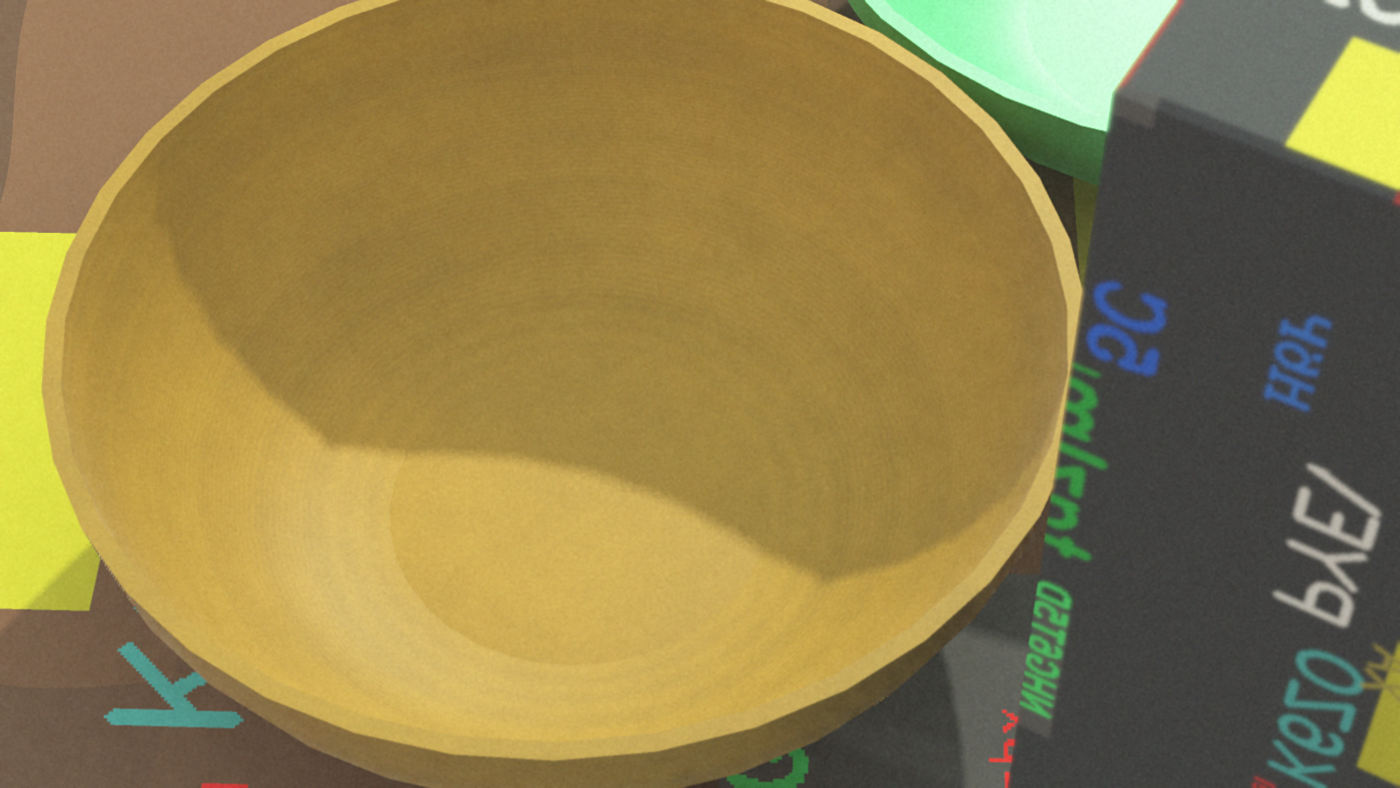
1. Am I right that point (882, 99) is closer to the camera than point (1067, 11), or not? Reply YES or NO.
YES
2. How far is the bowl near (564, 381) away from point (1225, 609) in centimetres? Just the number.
22.8
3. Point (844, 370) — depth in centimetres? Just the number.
48.2
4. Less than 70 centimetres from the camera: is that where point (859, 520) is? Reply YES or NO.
YES
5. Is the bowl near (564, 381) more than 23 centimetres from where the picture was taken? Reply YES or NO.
YES
